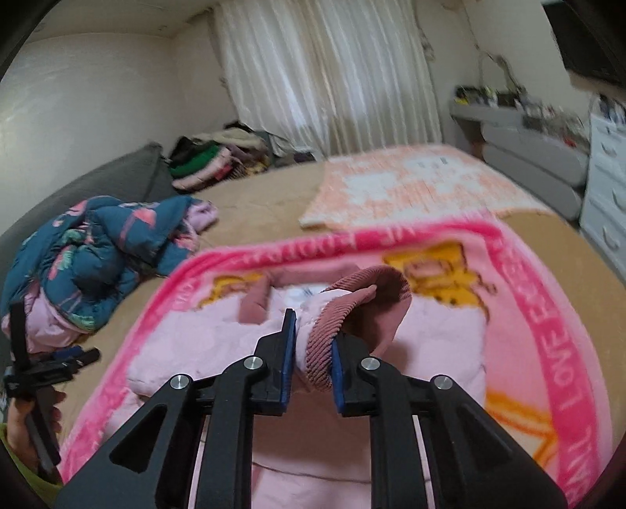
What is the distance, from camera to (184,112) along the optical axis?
2163mm

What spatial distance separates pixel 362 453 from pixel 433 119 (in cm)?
266.4

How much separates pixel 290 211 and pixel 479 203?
2.035ft

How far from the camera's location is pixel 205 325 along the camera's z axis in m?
0.33

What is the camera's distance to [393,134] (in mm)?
2152

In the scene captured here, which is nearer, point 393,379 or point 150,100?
point 393,379

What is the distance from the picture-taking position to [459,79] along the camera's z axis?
164.0 cm

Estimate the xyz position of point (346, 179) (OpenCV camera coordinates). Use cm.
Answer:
(14.8, -32.9, 97.6)

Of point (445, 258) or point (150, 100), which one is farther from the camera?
point (150, 100)

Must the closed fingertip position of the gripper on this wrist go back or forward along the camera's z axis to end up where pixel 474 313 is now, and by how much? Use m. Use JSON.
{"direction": "forward", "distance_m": 0.107}

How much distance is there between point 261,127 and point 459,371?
263.8cm

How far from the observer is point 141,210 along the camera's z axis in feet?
2.32

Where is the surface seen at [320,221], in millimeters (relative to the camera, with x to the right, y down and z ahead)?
(26, -101, 665)

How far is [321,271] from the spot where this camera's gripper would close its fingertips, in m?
0.32

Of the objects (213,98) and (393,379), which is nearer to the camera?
(393,379)

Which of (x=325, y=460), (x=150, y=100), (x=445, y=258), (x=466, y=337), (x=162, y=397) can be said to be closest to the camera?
(x=162, y=397)

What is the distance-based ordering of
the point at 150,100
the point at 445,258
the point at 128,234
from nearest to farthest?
1. the point at 445,258
2. the point at 128,234
3. the point at 150,100

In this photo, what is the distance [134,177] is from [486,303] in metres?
2.08

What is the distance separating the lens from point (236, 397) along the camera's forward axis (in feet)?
0.19

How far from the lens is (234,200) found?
1183mm

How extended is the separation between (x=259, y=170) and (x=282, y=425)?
2.21 metres

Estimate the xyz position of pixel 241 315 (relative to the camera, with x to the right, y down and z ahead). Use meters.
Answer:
(-0.116, 0.098, 0.382)

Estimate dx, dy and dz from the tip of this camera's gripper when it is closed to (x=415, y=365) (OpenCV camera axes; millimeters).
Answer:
(106, 75, 83)

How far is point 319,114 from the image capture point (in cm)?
208.9

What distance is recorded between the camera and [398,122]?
207.1 cm

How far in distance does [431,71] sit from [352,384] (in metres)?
2.80

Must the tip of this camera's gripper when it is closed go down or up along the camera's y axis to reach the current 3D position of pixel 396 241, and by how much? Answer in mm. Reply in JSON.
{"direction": "up", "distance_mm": 68}
